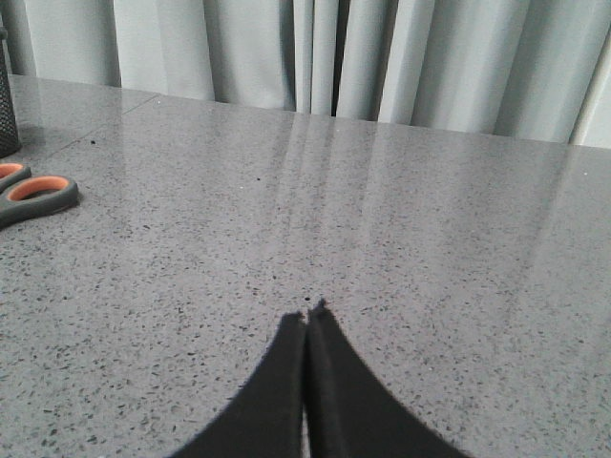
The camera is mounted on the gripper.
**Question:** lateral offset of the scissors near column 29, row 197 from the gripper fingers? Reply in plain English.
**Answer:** The left/right displacement of the scissors near column 29, row 197 relative to the tool tip is 7.7 inches to the left.

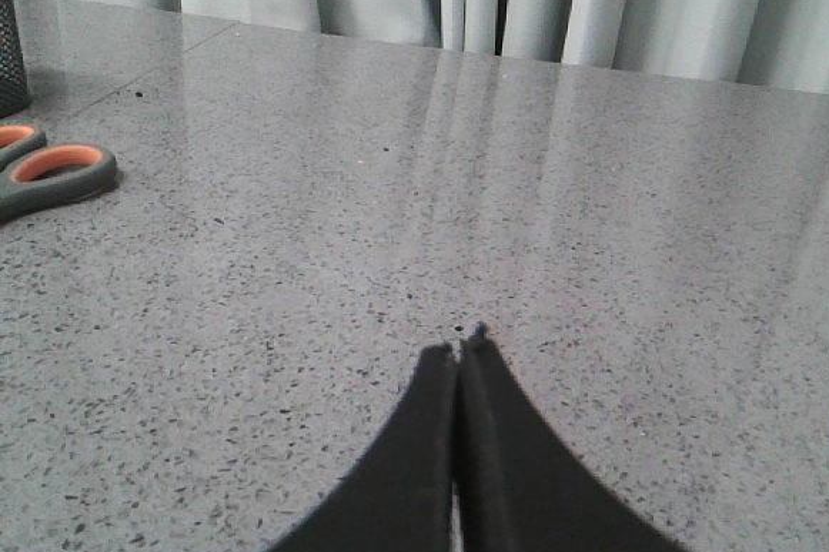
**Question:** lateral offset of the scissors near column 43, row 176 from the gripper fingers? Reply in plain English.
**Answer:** The left/right displacement of the scissors near column 43, row 176 relative to the tool tip is 7.7 inches to the left.

